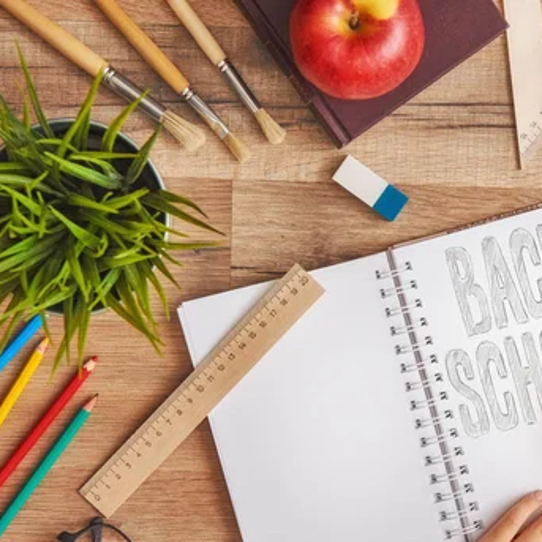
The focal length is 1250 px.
<question>Are the camera and the spot at pixel (414,430) separated by more than 50 centimeters? (Y/N)</question>
<answer>Y</answer>
<question>Is the separation between the wooden ruler seen at (203,392) and the camera under 40 centimeters? (Y/N)</question>
<answer>N</answer>
<question>What is the depth value of the open notebook seen at (421,395) in cm?</question>
<answer>Looks like 87.3 centimeters.</answer>
<question>What depth would a depth sensor at the camera report for the spot at pixel (481,117) in cm?</question>
<answer>86.6 centimeters.</answer>
<question>distance camera the spot at pixel (368,173)
Use cm.</question>
<answer>Roughly 85.8 centimeters from the viewpoint.</answer>
<question>camera to the spot at pixel (383,364) distance pls
Use cm.</question>
<answer>Roughly 87.2 centimeters from the viewpoint.</answer>
